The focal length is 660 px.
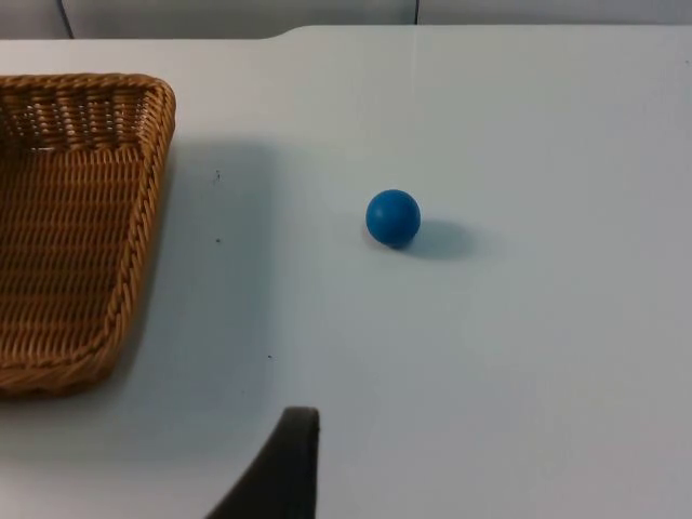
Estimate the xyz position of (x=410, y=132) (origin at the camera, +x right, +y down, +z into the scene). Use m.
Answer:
(0.061, -0.137, 0.617)

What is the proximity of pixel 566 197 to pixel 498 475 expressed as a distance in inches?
10.32

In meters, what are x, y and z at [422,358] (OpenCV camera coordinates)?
(0.053, 0.055, 0.454)

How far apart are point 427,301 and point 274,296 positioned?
114 millimetres

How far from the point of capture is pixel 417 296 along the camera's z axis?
1.603 ft

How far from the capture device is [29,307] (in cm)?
47.2

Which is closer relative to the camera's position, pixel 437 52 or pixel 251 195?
pixel 251 195

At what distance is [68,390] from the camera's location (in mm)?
438

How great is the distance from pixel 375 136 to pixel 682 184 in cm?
26.8

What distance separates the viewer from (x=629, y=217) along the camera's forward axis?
54.2cm

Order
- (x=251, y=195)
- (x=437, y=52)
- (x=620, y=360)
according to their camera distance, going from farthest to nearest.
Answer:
(x=437, y=52)
(x=251, y=195)
(x=620, y=360)

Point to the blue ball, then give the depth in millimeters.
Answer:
(391, 216), 491 millimeters

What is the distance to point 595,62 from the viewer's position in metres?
0.691

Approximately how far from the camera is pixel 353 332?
468 millimetres

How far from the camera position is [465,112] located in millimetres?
635

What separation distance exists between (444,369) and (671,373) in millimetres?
151

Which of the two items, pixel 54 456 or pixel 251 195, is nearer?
pixel 54 456

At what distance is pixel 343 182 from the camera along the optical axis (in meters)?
0.572
